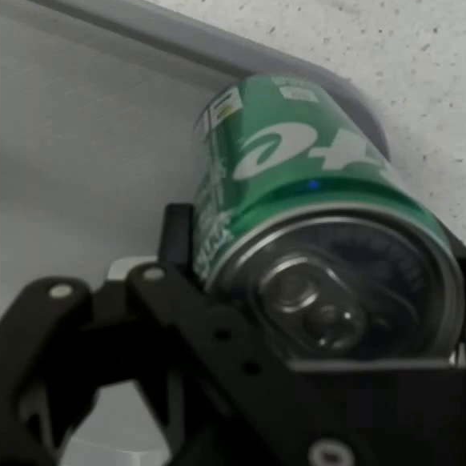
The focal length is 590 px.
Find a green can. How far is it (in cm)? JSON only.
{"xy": [324, 248], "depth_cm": 11.5}
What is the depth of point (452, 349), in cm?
12.3
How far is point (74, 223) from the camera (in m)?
0.28
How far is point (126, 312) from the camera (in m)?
0.12
